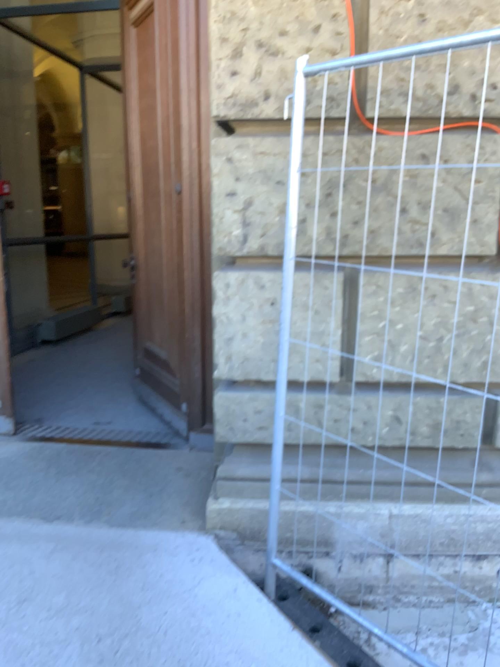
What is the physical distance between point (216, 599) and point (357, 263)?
135cm

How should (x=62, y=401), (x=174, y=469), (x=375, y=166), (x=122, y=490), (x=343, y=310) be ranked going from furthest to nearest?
(x=62, y=401) → (x=174, y=469) → (x=122, y=490) → (x=343, y=310) → (x=375, y=166)

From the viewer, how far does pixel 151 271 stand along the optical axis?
149 inches

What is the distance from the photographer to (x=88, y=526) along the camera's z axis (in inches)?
96.6

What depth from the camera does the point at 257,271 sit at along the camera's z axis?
2.24 meters

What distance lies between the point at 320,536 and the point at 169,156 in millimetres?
2141

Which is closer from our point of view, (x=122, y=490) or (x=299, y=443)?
(x=299, y=443)

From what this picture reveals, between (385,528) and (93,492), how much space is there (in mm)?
1396

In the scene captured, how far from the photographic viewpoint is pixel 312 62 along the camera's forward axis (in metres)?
2.03

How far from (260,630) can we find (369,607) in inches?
25.0

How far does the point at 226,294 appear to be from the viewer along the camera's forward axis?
7.38 feet

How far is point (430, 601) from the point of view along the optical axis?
2326 millimetres

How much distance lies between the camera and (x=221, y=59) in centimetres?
208

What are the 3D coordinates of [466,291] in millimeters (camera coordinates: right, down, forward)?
(841, -155, 2195)

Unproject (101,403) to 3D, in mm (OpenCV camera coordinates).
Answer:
(-1109, 536, 4164)

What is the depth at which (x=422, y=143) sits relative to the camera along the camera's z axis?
2.09m

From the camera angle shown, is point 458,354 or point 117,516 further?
point 117,516

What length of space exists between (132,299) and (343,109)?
235 centimetres

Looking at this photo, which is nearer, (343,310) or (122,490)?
(343,310)

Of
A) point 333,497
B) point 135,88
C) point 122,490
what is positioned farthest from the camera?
point 135,88

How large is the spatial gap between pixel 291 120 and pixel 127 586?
1761 millimetres

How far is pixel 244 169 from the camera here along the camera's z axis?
2150 mm

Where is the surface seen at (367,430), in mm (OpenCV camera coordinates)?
(484, 410, 2340)
